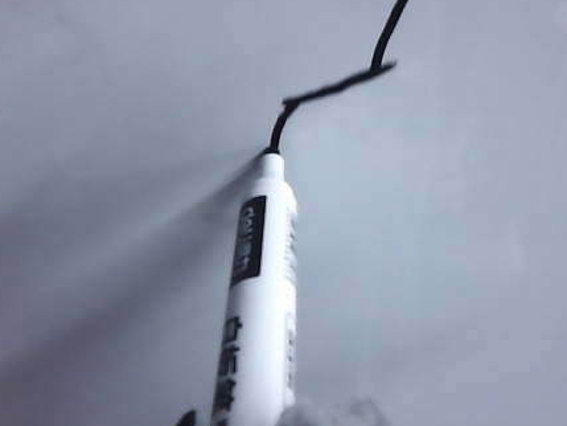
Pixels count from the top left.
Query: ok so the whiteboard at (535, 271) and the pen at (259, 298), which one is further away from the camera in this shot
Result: It would be the whiteboard.
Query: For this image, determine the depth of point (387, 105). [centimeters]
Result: Its depth is about 16.3 cm.
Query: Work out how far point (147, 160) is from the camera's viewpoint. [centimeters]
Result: The camera is 17.5 cm from point (147, 160).
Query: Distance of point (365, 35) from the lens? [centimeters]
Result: 15.5 cm.
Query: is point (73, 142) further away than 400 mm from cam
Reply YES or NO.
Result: NO
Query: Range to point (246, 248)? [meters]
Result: I'd say 0.132 m.
